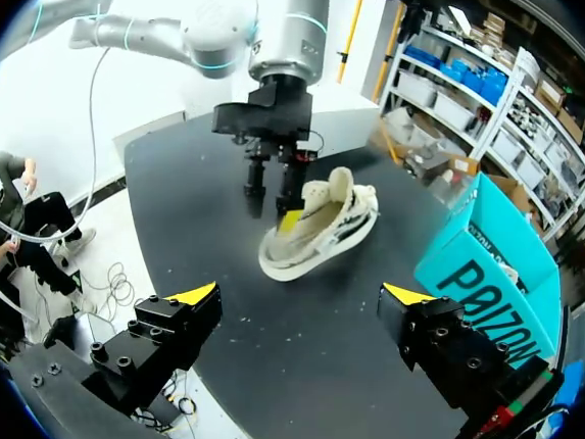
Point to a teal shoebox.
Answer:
(486, 266)

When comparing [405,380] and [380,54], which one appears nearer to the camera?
[405,380]

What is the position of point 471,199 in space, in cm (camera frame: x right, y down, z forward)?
(33.5, -3.5, 30.2)

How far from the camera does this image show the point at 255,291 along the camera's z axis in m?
0.316

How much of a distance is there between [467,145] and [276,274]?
2.536 m

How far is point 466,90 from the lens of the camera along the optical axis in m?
1.193

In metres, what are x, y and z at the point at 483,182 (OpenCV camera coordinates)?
(0.476, -0.089, 0.376)

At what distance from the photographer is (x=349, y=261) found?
1.209ft

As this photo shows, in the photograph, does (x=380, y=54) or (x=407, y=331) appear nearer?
(x=407, y=331)

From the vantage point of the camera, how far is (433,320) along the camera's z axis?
6.5 centimetres

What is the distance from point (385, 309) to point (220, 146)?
0.550 metres

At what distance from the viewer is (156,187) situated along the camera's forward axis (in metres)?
0.420

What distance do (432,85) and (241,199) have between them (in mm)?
2185

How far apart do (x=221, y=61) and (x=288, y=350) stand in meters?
0.427

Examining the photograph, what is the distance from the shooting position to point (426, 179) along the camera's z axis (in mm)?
1524

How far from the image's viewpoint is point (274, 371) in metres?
0.244

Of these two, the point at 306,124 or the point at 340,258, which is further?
the point at 340,258

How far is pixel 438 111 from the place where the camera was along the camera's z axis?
5.060ft
